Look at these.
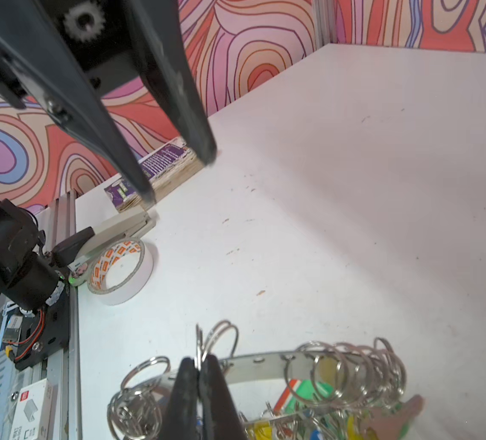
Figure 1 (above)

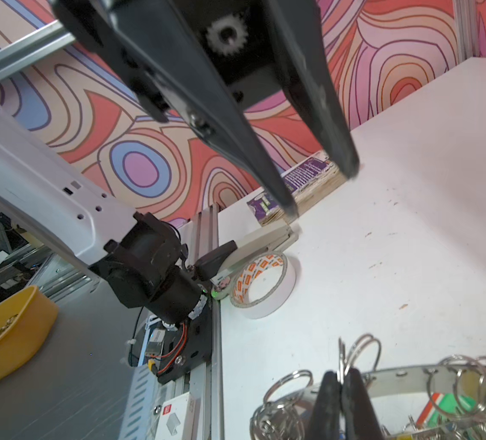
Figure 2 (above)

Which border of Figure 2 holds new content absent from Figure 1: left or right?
left
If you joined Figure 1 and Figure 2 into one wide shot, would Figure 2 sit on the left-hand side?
yes
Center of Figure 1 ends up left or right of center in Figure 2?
right
